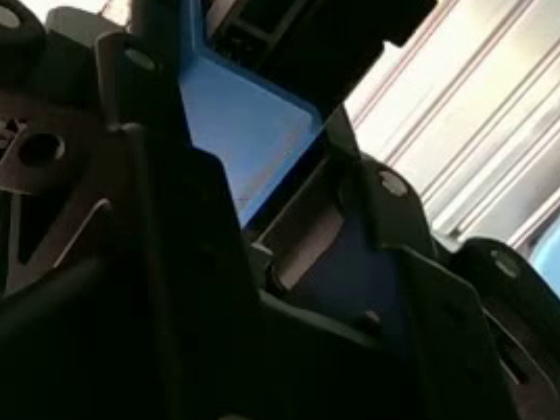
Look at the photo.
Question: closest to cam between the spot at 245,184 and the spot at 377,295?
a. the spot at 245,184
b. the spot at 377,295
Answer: b.

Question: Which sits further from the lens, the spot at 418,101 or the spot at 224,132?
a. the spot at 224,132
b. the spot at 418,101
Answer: b.

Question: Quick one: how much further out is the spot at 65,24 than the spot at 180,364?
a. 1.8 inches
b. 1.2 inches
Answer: a.

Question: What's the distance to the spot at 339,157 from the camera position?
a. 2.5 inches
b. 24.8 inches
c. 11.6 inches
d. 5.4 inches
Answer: d.

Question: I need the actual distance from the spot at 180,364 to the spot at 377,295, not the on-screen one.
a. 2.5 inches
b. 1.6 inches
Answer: b.

